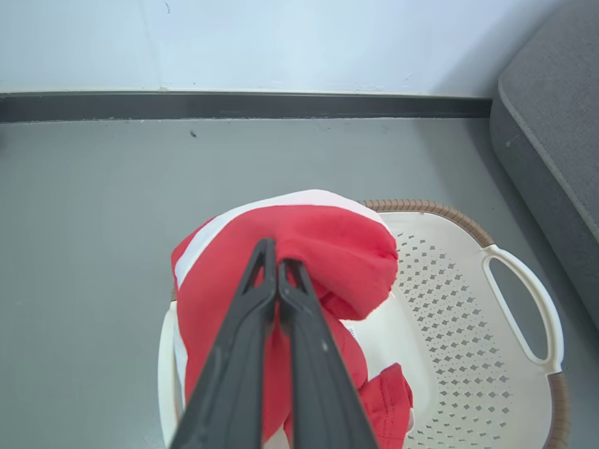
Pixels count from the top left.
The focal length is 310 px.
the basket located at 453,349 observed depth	0.342 metres
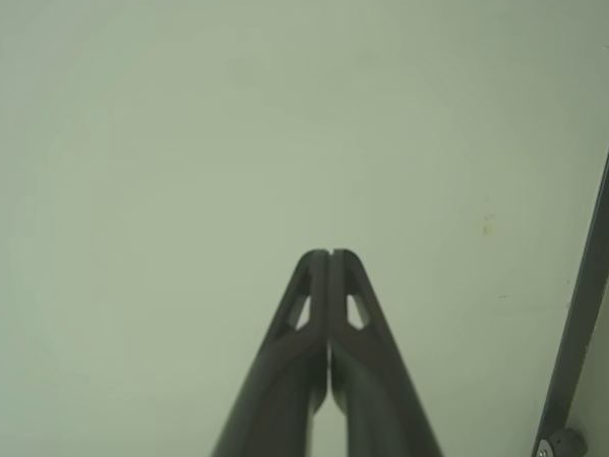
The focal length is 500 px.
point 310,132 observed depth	0.623 metres
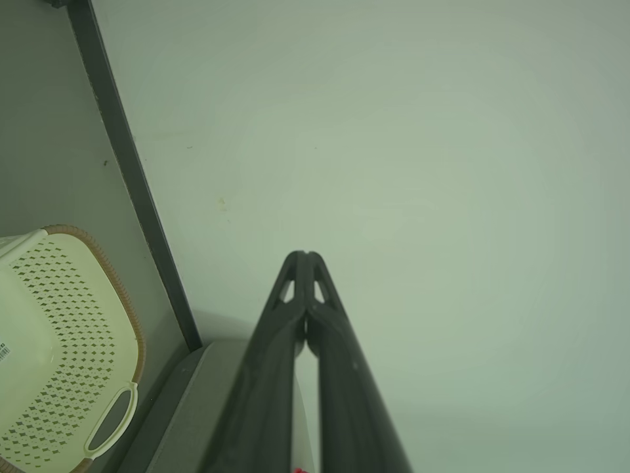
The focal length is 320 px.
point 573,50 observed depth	0.530 metres
